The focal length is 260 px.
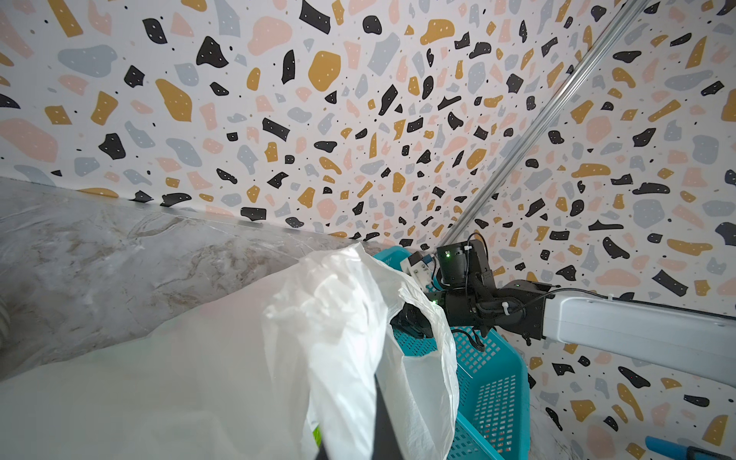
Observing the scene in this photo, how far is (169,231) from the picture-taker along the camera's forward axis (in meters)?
0.457

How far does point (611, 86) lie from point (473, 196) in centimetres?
39.8

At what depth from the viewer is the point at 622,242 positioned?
1.998 feet

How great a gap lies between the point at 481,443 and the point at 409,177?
56.2 centimetres

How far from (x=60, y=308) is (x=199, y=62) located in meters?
0.364

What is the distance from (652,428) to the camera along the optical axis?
539 mm

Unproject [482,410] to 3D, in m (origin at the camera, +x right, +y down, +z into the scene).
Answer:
(0.224, 0.292, 0.481)

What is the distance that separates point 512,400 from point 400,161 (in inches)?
20.78

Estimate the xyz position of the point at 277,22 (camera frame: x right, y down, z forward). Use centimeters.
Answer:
(-13.5, -32.6, 40.4)

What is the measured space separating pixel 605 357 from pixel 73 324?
0.976 meters

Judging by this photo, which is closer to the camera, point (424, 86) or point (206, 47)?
point (206, 47)

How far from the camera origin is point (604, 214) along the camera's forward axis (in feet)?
2.091

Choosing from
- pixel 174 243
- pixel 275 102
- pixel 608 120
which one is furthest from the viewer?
pixel 608 120

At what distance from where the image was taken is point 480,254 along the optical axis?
0.386 meters

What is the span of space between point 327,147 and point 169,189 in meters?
0.320

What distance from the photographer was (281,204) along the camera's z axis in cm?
61.7

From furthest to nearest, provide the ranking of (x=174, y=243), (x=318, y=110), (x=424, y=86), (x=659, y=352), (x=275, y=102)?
(x=424, y=86), (x=318, y=110), (x=275, y=102), (x=174, y=243), (x=659, y=352)

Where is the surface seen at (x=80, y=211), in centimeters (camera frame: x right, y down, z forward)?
(-44.6, -4.9, 40.5)

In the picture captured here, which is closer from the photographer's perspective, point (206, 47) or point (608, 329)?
point (608, 329)

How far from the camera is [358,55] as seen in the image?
47.7 cm

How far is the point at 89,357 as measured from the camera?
0.277m

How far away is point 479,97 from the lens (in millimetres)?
630

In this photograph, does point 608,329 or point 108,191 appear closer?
point 608,329
